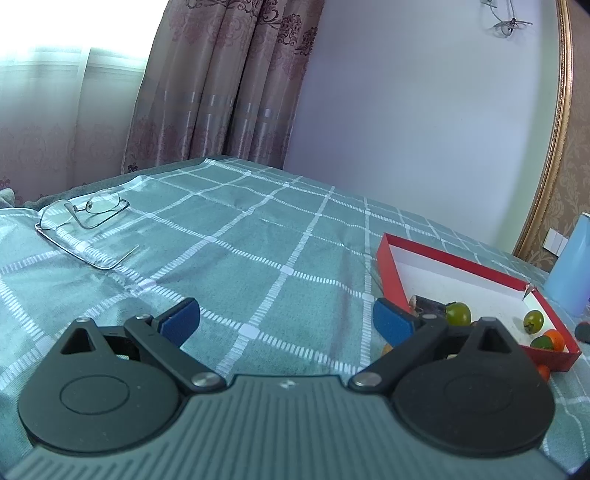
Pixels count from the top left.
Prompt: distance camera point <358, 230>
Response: Roughly 43.4 cm from the viewpoint.

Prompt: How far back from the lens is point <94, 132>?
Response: I'd say 63.3 cm.

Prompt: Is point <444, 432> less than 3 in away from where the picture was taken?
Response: Yes.

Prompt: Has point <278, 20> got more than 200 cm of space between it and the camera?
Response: No.

